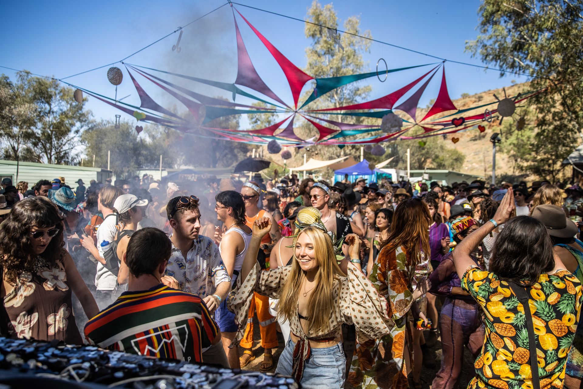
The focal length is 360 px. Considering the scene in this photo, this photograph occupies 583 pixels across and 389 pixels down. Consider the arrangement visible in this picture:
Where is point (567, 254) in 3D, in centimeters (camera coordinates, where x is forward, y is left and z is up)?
(272, -210, -46)

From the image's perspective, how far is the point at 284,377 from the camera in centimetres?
106

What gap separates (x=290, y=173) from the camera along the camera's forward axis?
27.6 meters

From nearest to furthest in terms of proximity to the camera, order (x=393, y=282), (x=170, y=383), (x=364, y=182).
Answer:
(x=170, y=383), (x=393, y=282), (x=364, y=182)

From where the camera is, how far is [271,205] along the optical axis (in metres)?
6.51

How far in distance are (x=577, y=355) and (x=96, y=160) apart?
44.3 metres

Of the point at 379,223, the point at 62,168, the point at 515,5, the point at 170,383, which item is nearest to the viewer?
the point at 170,383

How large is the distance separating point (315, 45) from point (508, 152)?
2185 centimetres

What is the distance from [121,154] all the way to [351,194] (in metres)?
35.4

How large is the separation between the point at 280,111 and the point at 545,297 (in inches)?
257

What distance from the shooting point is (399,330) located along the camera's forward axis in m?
3.09

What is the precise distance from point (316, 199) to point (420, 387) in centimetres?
226

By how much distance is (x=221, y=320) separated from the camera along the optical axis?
3131 millimetres

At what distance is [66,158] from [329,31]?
31.9 m

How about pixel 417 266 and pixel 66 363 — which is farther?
pixel 417 266

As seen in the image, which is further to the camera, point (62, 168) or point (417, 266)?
point (62, 168)

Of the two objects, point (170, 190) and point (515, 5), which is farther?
point (515, 5)

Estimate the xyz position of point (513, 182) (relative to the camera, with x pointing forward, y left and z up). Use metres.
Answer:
(27.80, -17.23, 0.91)

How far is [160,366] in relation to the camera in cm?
104

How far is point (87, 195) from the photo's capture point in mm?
8117

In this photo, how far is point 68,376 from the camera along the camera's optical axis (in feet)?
3.18

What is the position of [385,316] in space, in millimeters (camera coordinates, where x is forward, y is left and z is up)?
(2348, -615, -803)

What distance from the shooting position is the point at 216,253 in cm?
280
